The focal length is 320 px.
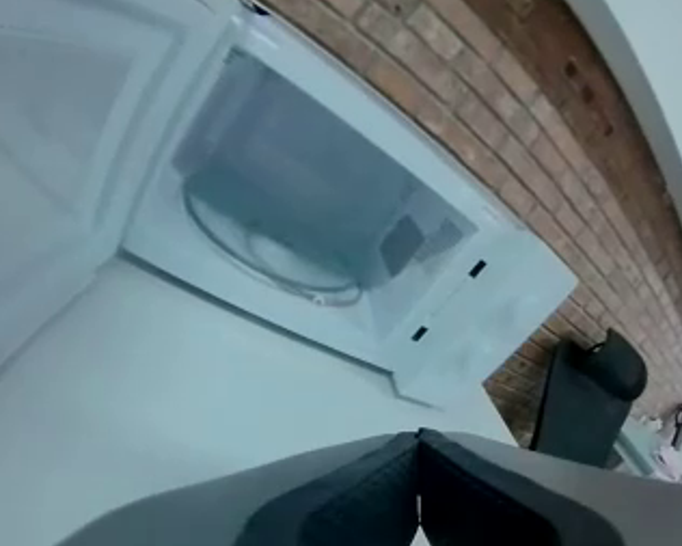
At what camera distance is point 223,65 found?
234 mm

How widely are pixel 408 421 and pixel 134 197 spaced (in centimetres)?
38.1

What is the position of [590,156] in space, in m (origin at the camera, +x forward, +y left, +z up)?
(0.619, -0.593, 0.289)

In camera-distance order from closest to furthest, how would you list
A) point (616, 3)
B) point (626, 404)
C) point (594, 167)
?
point (616, 3), point (594, 167), point (626, 404)

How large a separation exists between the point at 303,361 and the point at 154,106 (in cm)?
28.5

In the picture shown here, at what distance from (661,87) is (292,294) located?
0.804m

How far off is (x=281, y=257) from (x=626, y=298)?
1.151 metres

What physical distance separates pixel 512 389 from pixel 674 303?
85.1 cm

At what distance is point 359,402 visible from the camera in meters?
0.365

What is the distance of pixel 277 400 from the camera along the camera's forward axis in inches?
11.96

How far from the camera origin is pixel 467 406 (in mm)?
479

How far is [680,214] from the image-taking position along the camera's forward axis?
0.645 metres

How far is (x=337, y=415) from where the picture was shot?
329mm

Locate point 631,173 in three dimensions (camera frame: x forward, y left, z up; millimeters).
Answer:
(645, -773, 276)

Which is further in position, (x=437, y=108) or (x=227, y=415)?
(x=437, y=108)

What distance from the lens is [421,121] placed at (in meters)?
0.565

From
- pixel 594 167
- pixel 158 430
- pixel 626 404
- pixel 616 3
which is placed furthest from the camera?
pixel 626 404

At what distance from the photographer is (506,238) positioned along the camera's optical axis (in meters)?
0.318

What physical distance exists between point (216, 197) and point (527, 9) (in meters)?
0.666

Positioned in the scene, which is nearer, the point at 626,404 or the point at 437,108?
the point at 437,108

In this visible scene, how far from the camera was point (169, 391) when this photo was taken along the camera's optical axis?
9.63 inches

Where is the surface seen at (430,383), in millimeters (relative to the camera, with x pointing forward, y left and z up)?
(387, -109, -140)
